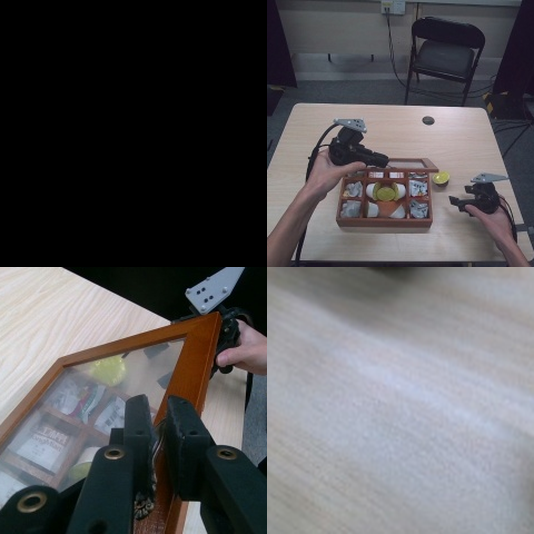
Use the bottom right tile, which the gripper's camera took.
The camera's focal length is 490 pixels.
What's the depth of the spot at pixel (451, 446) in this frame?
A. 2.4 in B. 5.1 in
B

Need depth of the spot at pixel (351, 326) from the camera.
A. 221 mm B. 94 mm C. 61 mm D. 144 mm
D

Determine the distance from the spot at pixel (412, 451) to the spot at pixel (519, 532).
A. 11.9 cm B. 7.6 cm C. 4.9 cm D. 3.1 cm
D

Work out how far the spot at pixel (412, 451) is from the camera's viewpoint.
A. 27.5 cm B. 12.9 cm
B

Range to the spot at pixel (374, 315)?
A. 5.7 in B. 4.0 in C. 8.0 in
A

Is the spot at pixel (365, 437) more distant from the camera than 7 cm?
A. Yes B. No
A

